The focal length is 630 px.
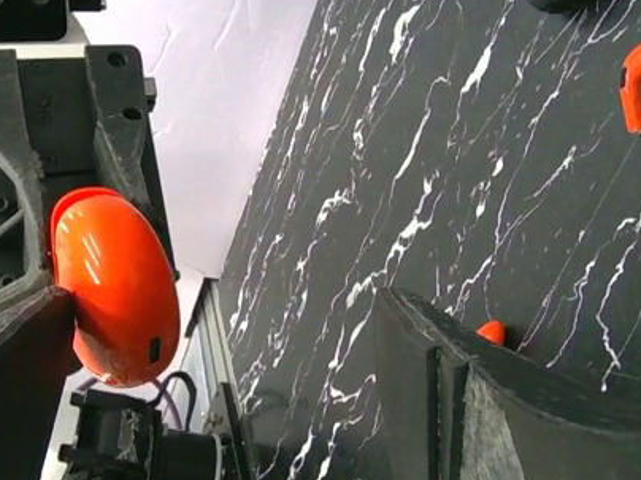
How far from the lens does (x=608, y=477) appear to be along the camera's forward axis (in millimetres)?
58

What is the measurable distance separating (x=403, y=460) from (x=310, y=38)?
60.7cm

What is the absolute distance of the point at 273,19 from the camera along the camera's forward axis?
2.302 ft

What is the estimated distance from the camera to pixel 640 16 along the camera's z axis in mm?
252

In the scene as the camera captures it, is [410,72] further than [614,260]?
Yes

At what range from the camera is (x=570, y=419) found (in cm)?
6.9

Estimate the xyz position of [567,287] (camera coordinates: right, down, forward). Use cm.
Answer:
(9.5, 1.8, 25.2)

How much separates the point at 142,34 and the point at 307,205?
11.74 inches

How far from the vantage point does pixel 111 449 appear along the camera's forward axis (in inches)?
19.34

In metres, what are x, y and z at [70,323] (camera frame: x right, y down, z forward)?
(-0.055, 0.019, 0.134)

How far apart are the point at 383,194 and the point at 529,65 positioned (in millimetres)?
137

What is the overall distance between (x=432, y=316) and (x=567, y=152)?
0.178m

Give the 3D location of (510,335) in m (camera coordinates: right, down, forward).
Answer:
(0.080, 0.040, 0.275)

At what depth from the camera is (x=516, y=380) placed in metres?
0.090

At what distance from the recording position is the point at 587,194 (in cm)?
25.5

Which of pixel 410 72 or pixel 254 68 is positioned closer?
pixel 410 72

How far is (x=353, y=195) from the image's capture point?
464 millimetres

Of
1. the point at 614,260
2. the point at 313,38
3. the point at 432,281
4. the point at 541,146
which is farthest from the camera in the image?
the point at 313,38

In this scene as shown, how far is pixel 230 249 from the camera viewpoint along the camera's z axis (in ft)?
2.523

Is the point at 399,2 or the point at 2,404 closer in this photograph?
the point at 2,404

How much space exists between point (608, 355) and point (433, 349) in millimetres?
149

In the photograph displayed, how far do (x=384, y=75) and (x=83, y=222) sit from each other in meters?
0.362

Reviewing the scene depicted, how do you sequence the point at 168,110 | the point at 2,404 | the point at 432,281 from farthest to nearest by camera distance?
the point at 168,110 → the point at 432,281 → the point at 2,404
